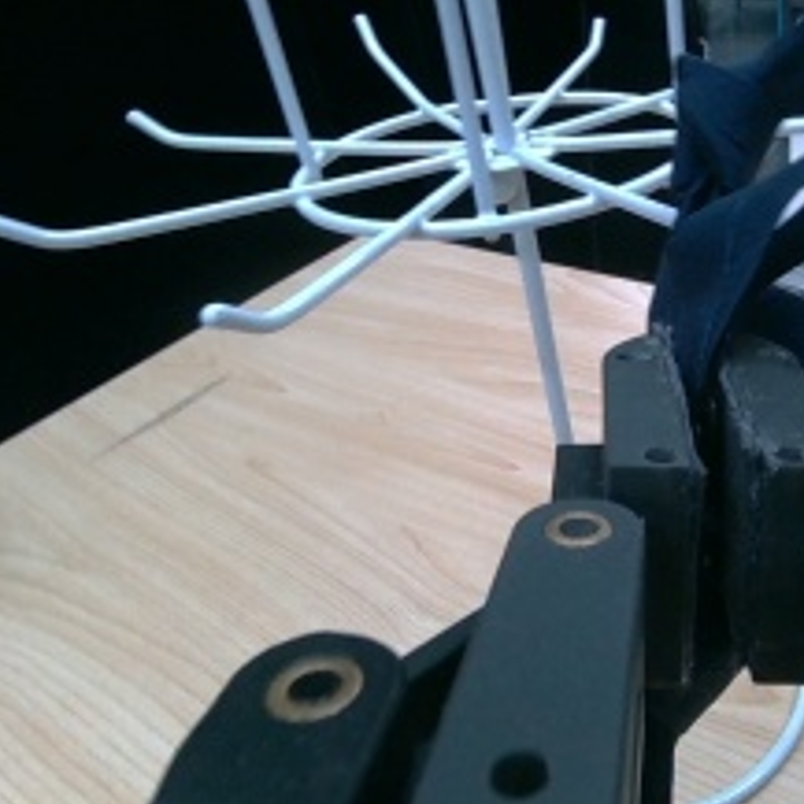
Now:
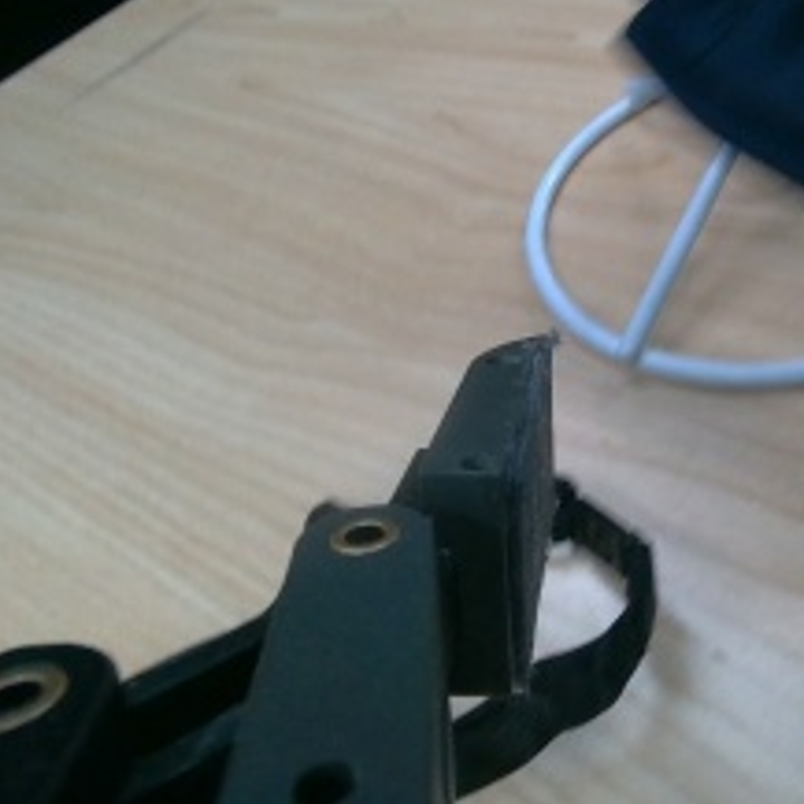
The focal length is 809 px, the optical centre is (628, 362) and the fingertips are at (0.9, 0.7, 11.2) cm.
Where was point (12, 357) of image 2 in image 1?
[29, 723]
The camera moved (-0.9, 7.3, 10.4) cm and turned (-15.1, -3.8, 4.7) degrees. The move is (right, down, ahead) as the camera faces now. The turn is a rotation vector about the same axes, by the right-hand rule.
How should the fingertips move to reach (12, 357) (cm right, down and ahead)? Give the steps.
Match in image 1: (29, 723)
Lens distortion: small
Without the rotation = (29, 723) rotated by (15.1, 3.8, -4.7) degrees = (170, 519)
Parallax in y = 519 - 357 = 162 px
Pixels from centre = 519 - 362 = 157 px
Depth = (focal length * move down - pixels from centre * move ahead) / parallax = (809 * 7.3 - 157 * 10.4) / 162 = (5905.7 - 1632.8) / 162 = 4272.9 / 162 = 26.4 cm
Right of the camera ~ -20.3 cm
Down from the camera ~ -0.2 cm
Offset = (right, down, depth) - fingertips = (-20.3, -0.2, 26.4) - (0.9, 0.7, 11.2) = (-21.2, -0.9, 15.2) cm
If I closed now, would that point be between the fingertips? no
